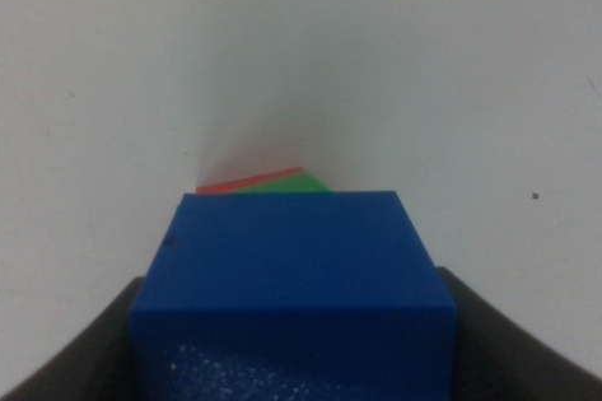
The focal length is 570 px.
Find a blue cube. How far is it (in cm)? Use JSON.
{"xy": [294, 307], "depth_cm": 11.0}
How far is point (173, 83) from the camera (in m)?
0.243
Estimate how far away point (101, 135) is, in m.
0.241
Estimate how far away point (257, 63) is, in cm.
24.7
